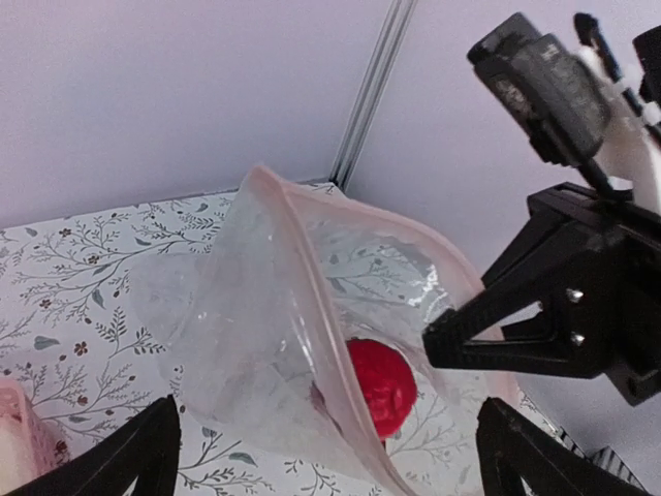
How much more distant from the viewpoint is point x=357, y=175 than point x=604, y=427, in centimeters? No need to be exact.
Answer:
34 cm.
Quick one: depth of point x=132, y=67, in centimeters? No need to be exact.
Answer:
37 cm.
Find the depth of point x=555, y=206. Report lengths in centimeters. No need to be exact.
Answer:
13 cm.
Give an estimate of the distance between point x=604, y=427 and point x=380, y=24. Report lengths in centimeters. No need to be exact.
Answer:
77 cm.
